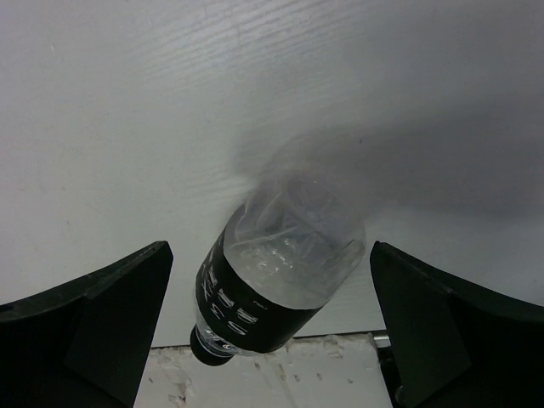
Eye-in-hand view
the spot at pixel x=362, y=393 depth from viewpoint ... 237 millimetres
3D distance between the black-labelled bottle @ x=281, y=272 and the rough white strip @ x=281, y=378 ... 147 millimetres
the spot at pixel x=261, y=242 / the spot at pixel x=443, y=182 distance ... 92 millimetres
